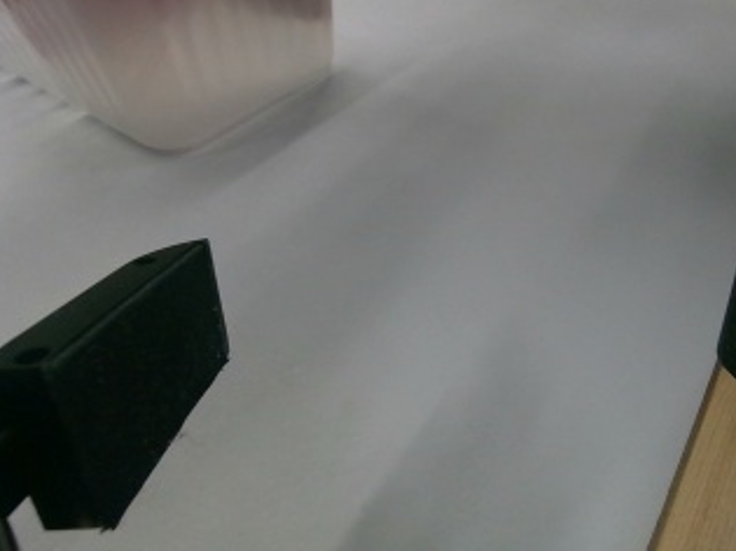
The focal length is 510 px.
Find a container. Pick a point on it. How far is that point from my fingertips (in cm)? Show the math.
Where the fingertips would meet: pixel (482, 280), depth ≈ 11.2 cm
Container: pixel (169, 61), depth ≈ 22.3 cm
Ahead = object depth − fingertip depth = 22.3 − 11.2 = 11.1 cm
Right of the fingertips ≈ -12.8 cm
Down from the fingertips ≈ -9.5 cm
Straight-line distance = √(ahead² + right² + down²) = √(11.1² + (-12.8)² + (-9.5)²) = 19.4 cm
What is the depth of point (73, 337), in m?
0.062
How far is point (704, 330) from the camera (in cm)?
19.2
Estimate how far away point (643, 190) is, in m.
0.247
